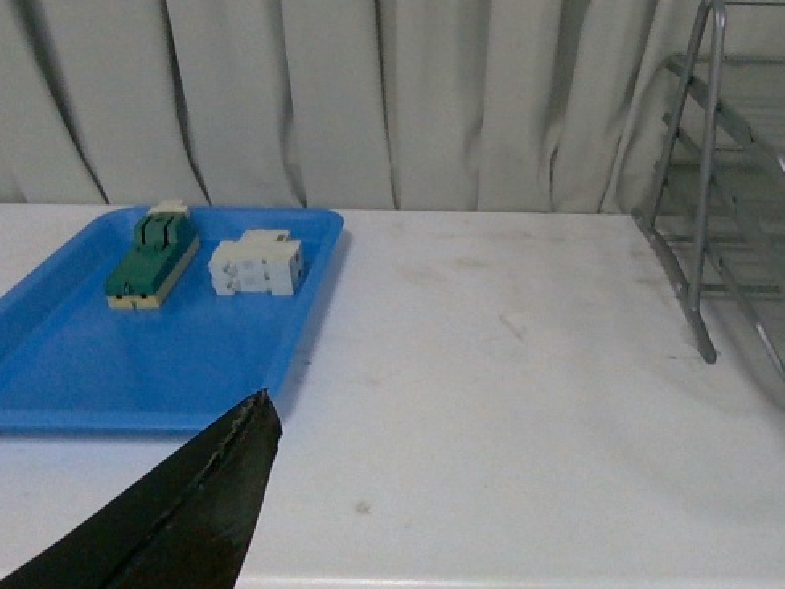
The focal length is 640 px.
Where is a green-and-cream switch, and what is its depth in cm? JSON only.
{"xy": [152, 258], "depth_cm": 60.1}
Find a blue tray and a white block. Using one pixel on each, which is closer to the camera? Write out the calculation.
Blue tray: pixel (50, 353), depth: about 51.9 cm
White block: pixel (256, 264), depth: about 57.9 cm
Depths: 51.9 < 57.9
Closer: blue tray
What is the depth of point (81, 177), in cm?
71.4
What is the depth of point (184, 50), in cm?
63.4
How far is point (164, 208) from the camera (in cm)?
68.9
